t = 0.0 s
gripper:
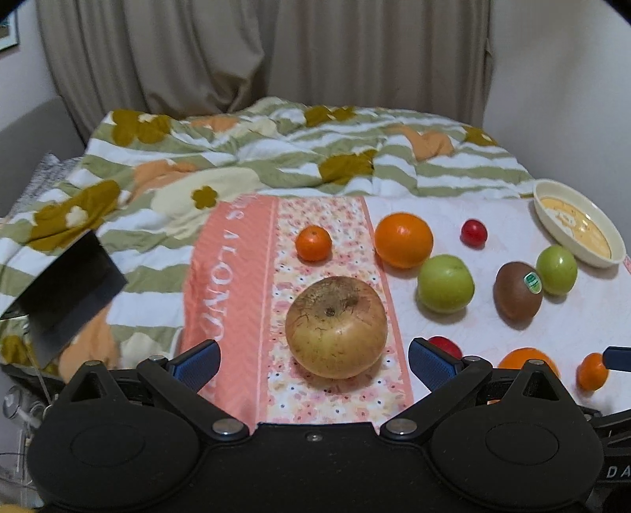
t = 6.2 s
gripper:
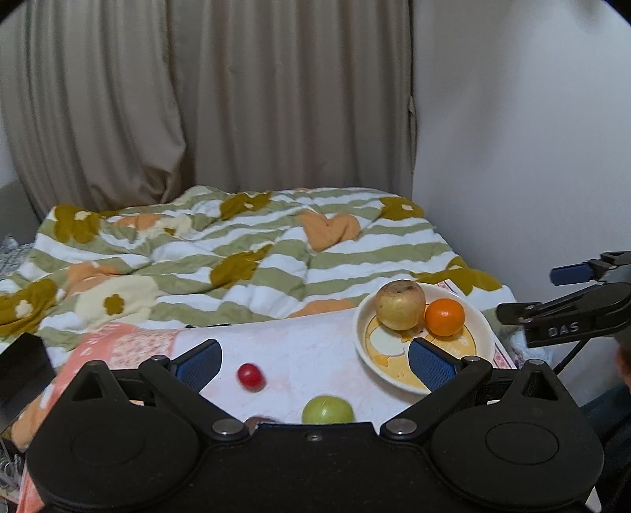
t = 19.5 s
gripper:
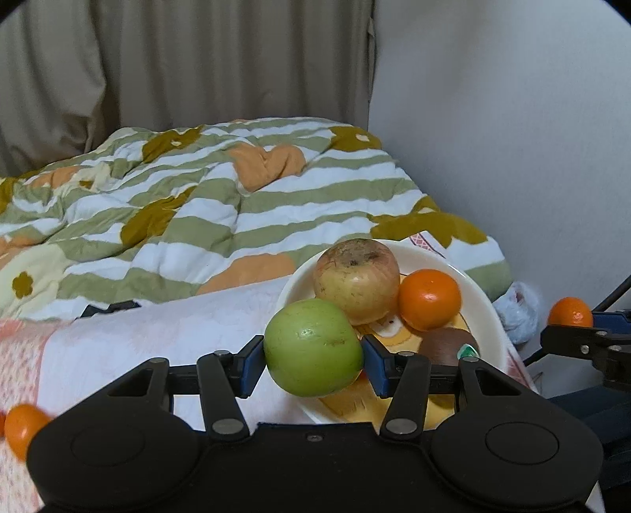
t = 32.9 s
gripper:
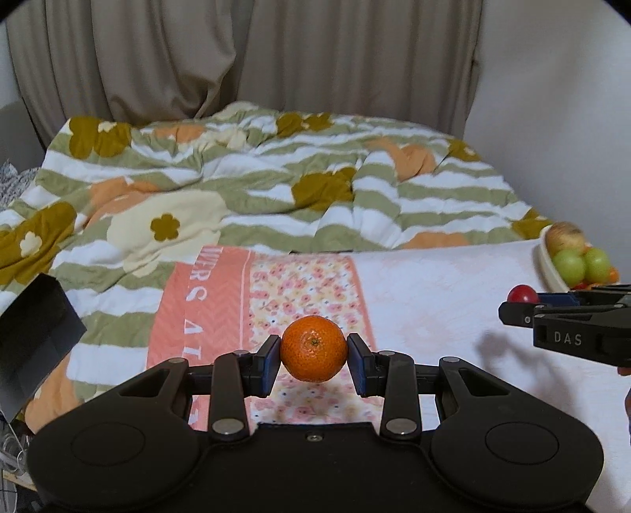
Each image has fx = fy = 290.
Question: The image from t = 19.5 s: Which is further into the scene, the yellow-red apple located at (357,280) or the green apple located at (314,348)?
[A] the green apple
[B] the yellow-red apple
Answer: [B]

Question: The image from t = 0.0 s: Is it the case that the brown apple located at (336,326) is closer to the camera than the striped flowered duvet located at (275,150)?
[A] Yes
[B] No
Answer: [A]

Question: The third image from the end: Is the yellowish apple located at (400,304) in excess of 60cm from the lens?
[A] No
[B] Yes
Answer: [A]

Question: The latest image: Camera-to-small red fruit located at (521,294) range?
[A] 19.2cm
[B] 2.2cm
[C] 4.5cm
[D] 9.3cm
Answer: [A]

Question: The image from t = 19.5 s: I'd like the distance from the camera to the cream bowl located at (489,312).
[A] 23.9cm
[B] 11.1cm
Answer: [A]

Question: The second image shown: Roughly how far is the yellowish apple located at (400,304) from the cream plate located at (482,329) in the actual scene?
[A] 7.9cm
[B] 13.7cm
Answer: [B]

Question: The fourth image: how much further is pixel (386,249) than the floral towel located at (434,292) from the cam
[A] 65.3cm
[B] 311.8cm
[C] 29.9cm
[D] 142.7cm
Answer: [C]

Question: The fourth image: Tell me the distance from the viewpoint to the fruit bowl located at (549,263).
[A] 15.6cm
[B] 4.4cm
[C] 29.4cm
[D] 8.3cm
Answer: [C]

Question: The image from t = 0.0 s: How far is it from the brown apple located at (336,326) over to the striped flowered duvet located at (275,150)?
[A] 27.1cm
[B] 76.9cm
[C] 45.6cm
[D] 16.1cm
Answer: [B]

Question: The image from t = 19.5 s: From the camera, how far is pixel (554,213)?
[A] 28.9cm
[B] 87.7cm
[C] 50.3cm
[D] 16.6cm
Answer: [C]

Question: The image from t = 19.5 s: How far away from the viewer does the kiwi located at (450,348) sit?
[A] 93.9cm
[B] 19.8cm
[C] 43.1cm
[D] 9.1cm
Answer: [B]

